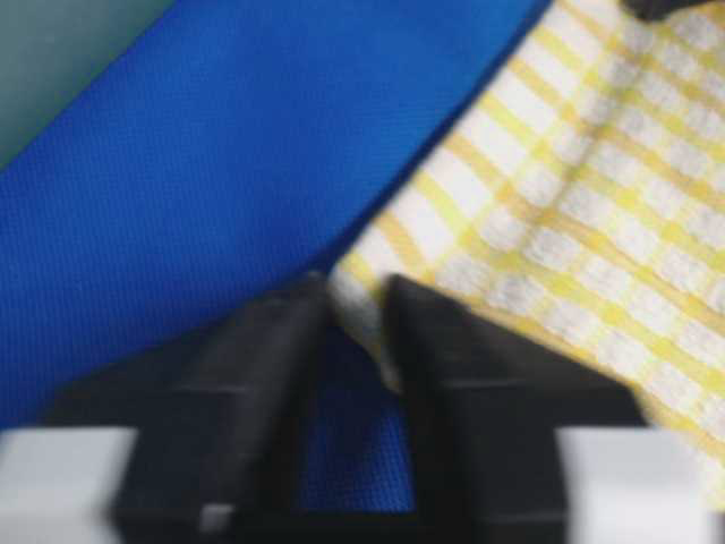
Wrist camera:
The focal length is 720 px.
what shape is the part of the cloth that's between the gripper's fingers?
it comes to a narrow, pointed corner.
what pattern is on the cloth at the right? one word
checkered
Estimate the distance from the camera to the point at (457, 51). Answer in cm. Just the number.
18.2
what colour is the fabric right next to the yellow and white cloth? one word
blue
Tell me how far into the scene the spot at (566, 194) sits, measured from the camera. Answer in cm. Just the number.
17.8
